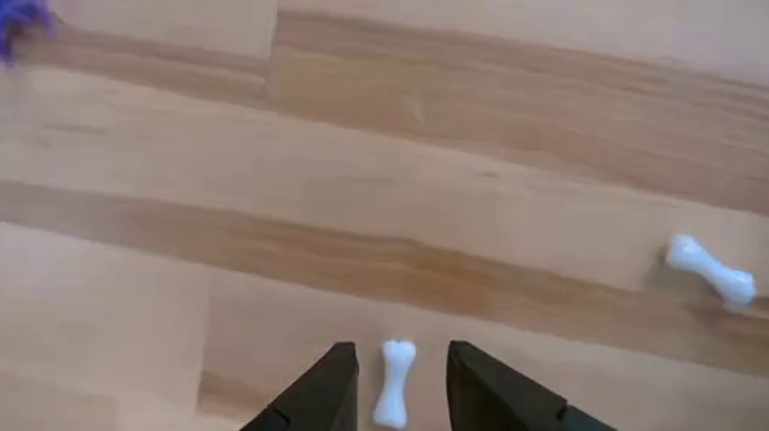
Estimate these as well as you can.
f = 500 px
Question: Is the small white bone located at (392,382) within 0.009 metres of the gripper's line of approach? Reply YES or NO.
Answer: NO

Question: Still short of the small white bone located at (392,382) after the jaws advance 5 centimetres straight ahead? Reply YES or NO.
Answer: NO

